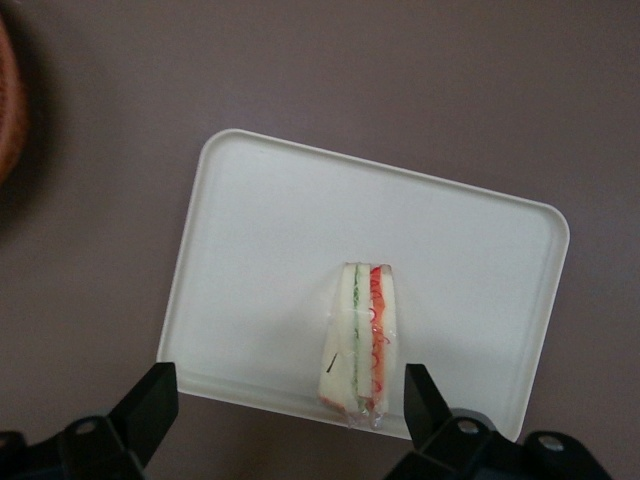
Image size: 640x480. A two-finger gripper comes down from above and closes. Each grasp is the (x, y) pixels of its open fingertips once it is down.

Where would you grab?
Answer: [[321, 335], [403, 350]]

